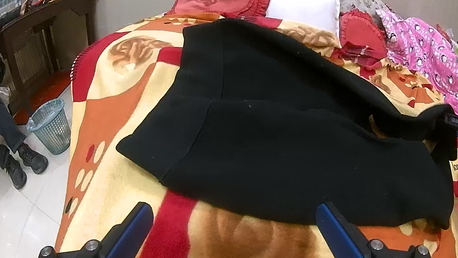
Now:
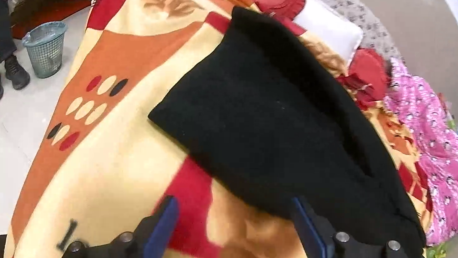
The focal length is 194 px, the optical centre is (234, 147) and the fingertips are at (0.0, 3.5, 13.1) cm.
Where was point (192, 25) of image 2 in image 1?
[149, 69]
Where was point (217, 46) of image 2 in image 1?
[175, 79]
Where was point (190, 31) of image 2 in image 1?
[145, 77]
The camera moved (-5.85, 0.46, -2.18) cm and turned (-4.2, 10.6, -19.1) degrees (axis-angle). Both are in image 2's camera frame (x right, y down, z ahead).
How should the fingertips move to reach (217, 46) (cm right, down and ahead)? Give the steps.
Same point in image 1: (175, 79)
Lens distortion: large, but it mostly cancels out here
Corrected for the turn = (175, 79) rotated by (4.2, -10.6, 19.1) degrees = (163, 34)
Parallax in x = 163 - 217 = -54 px
Pixels from centre = 163 - 234 = -71 px
Depth = (focal length * move right - pixels from centre * move ahead) / parallax = (194 * (-5.85) - (-71) * (-2.18)) / (-54) = (-1134.9 - 154.78) / (-54) = -1289.68 / (-54) = 23.9 cm
Right of the camera ≈ -2.3 cm
Down from the camera ≈ -13.7 cm
From the fingertips = (right, down, depth) - fingertips = (-2.3, -13.7, 23.9) - (0.0, 3.5, 13.1) = (-2.3, -17.2, 10.8) cm
Between the fingers? no
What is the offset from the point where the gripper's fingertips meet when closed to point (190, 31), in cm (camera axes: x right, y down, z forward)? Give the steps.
Same point in image 1: (145, 77)
Lens distortion: large, but it mostly cancels out here
Corrected for the turn = (145, 77) rotated by (4.2, -10.6, 19.1) degrees = (129, 17)
Parallax in x = 129 - 190 = -61 px
Pixels from centre = 129 - 234 = -105 px
Depth = (focal length * move right - pixels from centre * move ahead) / parallax = (194 * (-5.85) - (-105) * (-2.18)) / (-61) = (-1134.9 - 228.9) / (-61) = -1363.8 / (-61) = 22.4 cm
Right of the camera ≈ -6.0 cm
Down from the camera ≈ -15.7 cm
From the fingertips = (right, down, depth) - fingertips = (-6.0, -15.7, 22.4) - (0.0, 3.5, 13.1) = (-6.0, -19.2, 9.3) cm
Between the fingers? no
